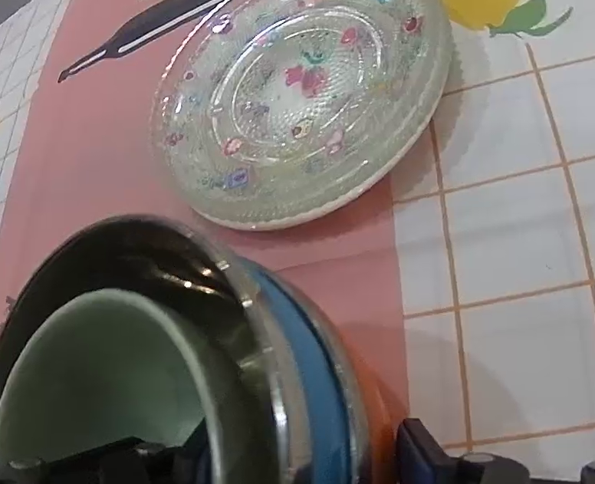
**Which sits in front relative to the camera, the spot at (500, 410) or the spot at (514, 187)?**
the spot at (500, 410)

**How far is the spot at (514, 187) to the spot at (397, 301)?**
about 6.1cm

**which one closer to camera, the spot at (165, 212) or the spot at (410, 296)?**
the spot at (410, 296)

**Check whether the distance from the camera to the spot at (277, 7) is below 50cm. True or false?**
true

